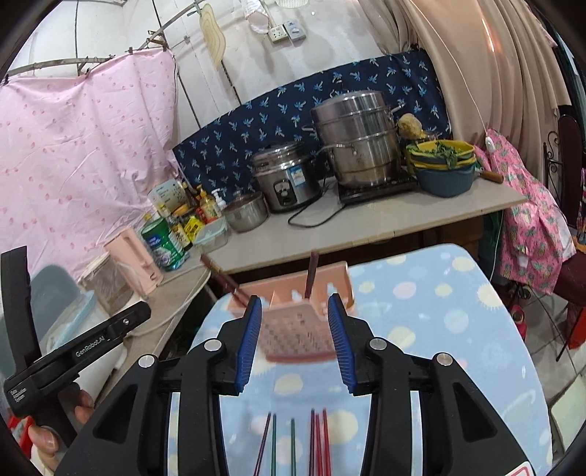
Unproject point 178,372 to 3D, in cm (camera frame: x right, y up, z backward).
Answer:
(-4.2, -4.6, -6.5)

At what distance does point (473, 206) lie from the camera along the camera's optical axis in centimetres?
48.8

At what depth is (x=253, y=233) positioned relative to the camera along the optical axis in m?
0.861

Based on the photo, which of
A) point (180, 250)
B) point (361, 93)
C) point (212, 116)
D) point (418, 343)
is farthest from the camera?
point (212, 116)

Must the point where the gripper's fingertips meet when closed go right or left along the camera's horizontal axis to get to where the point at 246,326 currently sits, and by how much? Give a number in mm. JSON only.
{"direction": "left", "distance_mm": 22}

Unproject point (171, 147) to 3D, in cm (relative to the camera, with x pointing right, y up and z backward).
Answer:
(-71.6, 57.3, -109.2)

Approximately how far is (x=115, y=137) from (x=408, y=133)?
1276mm

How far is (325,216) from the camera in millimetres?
762

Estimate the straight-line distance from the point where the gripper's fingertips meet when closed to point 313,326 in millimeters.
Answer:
196

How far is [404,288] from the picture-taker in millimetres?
412

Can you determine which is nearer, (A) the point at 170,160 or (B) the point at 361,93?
(B) the point at 361,93

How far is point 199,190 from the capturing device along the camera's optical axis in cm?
102.9

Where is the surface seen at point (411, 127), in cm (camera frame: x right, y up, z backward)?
(43.4, 43.9, -67.9)

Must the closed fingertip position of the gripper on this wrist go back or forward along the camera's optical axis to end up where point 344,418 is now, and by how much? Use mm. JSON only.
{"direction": "forward", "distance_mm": 117}

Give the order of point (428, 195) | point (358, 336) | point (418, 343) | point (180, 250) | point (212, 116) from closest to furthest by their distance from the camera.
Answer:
point (358, 336), point (418, 343), point (428, 195), point (180, 250), point (212, 116)

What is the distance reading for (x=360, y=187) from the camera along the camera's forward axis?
2.424ft

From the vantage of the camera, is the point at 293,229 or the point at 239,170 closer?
the point at 293,229

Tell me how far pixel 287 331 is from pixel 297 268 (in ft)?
1.139

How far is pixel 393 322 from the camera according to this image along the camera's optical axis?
0.359m

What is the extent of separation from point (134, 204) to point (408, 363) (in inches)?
44.80

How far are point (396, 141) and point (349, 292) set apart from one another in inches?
23.77

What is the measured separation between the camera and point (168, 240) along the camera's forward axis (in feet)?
2.683

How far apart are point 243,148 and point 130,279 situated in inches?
31.96

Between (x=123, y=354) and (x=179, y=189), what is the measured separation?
0.972m

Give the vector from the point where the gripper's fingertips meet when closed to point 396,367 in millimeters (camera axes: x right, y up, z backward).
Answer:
(33, -4, 67)

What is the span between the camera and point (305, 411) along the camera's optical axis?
0.907 ft
